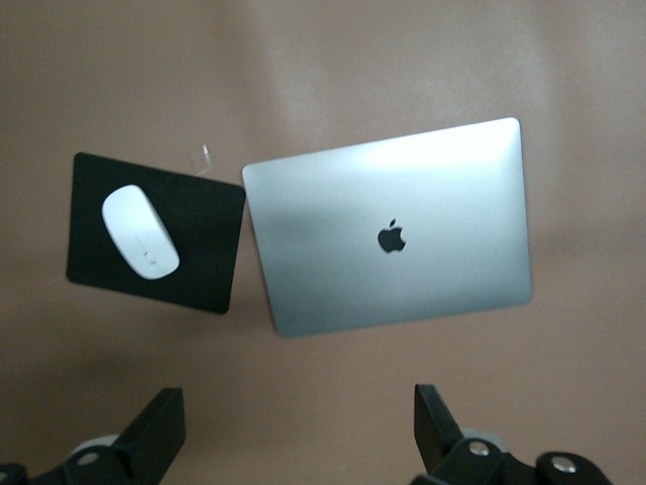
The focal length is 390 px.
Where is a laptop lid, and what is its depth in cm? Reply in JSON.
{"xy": [398, 229], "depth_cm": 44.1}
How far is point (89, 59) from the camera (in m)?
0.427
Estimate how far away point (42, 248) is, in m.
0.480
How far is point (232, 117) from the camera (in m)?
0.432
